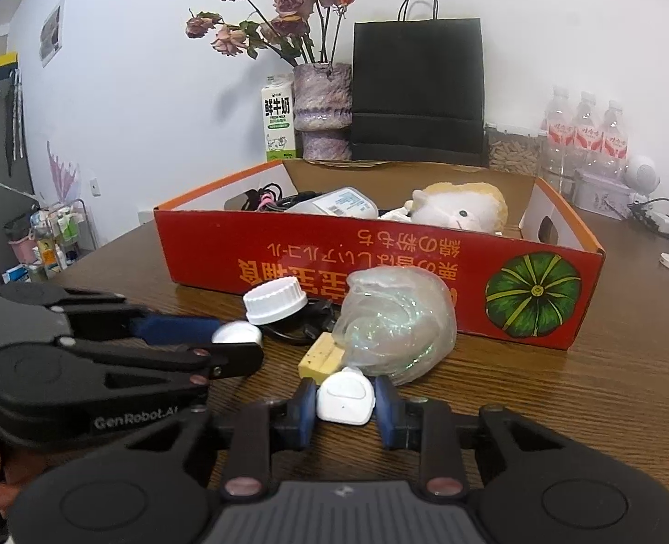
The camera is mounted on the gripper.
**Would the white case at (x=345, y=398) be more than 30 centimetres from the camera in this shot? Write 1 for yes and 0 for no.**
0

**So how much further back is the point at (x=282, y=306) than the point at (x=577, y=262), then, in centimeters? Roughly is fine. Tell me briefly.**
Depth difference is 5 centimetres.

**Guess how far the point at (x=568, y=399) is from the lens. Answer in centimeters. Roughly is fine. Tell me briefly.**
It's 15 centimetres away.

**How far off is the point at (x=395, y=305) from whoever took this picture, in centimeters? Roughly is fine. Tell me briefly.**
About 16 centimetres from the camera.

